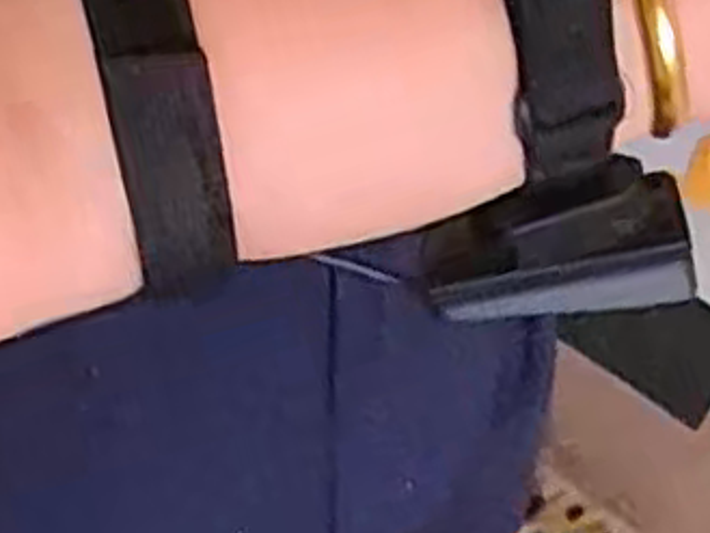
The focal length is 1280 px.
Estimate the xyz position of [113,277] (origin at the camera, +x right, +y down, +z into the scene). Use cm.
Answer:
(-5.5, 0.2, 30.7)

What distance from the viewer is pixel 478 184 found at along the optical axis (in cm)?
30.7

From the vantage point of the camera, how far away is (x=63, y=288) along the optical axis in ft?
0.985

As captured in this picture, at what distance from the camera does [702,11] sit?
300 mm

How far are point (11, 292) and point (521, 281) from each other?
12.1cm

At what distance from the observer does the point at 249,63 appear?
0.272m

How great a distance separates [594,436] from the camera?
2.973ft

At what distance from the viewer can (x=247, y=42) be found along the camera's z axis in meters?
0.269

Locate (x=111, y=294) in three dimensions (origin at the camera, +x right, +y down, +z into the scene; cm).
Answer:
(-5.6, 0.6, 30.9)

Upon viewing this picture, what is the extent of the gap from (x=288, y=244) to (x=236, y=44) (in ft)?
0.201

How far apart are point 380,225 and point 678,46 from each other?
0.084 m

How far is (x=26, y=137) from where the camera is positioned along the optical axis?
0.914 feet

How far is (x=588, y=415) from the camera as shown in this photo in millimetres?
907

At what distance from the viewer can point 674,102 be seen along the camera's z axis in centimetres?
30.5

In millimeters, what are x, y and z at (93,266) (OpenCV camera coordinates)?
(-59, 0, 302)
